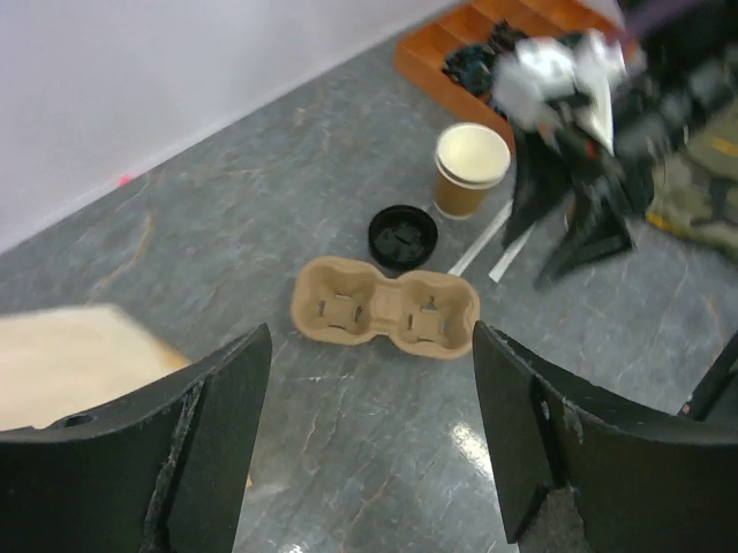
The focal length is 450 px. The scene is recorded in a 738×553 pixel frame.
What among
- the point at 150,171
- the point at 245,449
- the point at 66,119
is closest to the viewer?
the point at 245,449

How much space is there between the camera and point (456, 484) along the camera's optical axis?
48.0 centimetres

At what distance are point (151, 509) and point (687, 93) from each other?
1.179 ft

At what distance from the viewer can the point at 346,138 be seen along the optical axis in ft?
2.24

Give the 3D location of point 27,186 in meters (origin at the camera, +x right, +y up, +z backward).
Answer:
(-0.424, 0.112, -0.543)

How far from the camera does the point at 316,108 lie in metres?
0.71

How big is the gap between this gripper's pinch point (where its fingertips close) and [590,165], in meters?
0.22

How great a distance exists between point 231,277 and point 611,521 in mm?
550

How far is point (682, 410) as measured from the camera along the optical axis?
21.00 inches

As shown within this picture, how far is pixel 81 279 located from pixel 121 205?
11.3 centimetres

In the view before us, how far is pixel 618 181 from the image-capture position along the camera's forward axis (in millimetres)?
280

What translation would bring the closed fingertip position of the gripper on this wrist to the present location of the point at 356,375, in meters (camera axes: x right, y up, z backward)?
(-0.020, -0.094, -0.376)

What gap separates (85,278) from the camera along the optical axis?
0.56 m

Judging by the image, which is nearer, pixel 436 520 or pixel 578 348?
pixel 436 520

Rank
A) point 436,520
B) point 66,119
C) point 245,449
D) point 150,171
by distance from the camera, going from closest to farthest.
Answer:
point 245,449 → point 436,520 → point 66,119 → point 150,171

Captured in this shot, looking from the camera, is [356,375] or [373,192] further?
[373,192]

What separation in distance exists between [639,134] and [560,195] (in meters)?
0.09

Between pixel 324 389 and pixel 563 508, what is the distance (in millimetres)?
454

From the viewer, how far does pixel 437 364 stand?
1.764 ft

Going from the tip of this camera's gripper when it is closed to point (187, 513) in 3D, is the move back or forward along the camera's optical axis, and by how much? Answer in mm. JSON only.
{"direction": "back", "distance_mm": 64}

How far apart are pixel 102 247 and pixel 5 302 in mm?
122

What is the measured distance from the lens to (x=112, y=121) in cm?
56.2

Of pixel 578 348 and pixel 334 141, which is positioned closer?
pixel 578 348

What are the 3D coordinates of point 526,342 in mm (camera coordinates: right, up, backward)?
(186, -80, -558)

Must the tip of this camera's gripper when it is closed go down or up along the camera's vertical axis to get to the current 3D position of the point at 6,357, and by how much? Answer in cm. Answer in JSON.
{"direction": "down", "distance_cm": 2.5}

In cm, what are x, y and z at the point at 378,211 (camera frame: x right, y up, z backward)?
(0.4, 9.3, -63.0)

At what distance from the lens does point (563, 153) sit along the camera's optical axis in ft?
1.03
